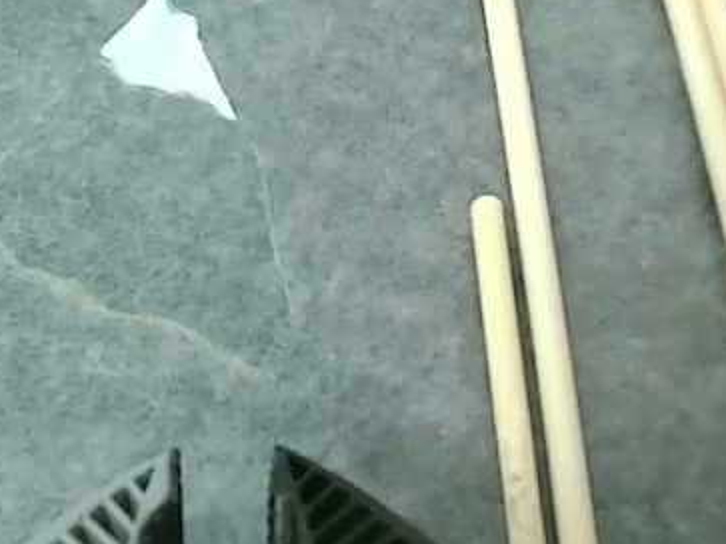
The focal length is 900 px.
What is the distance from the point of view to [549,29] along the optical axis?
0.19 m

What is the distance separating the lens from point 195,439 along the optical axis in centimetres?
15.4

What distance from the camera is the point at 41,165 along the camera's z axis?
16.9cm

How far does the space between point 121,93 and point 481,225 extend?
0.07 meters

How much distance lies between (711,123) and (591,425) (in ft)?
0.20

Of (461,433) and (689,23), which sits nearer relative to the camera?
(461,433)

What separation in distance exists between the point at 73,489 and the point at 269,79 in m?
0.09

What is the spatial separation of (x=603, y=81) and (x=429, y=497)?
0.286ft

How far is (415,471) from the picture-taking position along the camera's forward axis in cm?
15.5

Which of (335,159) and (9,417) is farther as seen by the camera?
(335,159)

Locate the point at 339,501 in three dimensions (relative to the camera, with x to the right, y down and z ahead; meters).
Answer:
(-0.003, 0.030, 0.119)

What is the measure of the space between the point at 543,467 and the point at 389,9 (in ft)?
0.31

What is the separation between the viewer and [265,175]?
17.2 cm

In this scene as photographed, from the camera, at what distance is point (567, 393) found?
0.517ft

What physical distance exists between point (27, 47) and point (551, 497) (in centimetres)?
13.0

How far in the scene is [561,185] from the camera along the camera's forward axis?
0.17m

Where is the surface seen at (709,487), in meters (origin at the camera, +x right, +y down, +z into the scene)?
(0.058, 0.036, 0.159)

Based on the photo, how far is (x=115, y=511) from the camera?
10.8 centimetres

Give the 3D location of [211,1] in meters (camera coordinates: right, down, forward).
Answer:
(-0.031, -0.054, 0.183)

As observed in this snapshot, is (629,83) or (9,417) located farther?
(629,83)

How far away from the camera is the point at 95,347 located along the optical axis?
158 millimetres
